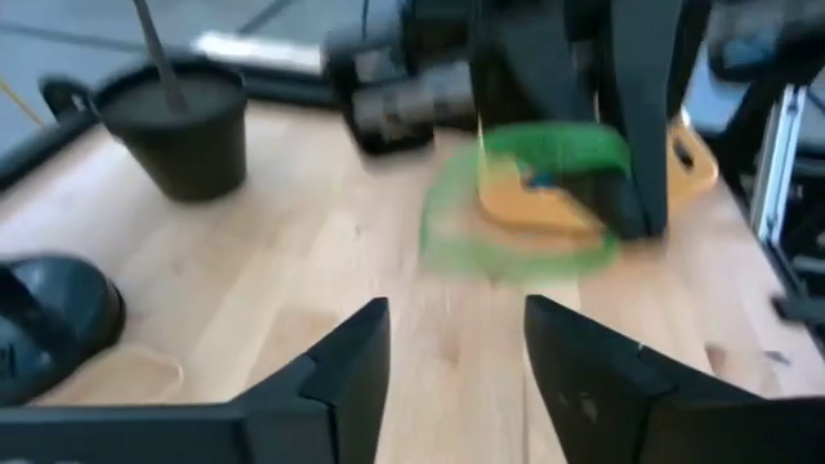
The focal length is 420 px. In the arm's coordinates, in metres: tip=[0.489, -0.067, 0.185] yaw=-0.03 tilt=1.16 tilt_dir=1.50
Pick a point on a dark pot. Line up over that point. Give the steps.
Dark pot: pixel (187, 146)
Where the gripper would land: below the picture
Error right in the picture ≈ -0.188 m
Error up in the picture ≈ 0.229 m
Picture right, in the arm's axes = (cos(yaw), sin(yaw)) = (cos(-0.03), sin(-0.03)) = (1.000, -0.030)
Picture up, in the arm's axes = (-sin(yaw), cos(yaw)) = (0.030, 1.000)
Move = error right · picture right + error up · picture up = -0.188 · (1.000, -0.030) + 0.229 · (0.030, 1.000) = (-0.181, 0.235) m
New position = tip + move = (0.489, -0.067) + (-0.181, 0.235) = (0.308, 0.168) m
Length of the move = √((-0.181)² + 0.235²) = 0.297 m
Already lined up (within 0.02 m)? 0.297 ≥ 0.02, so no
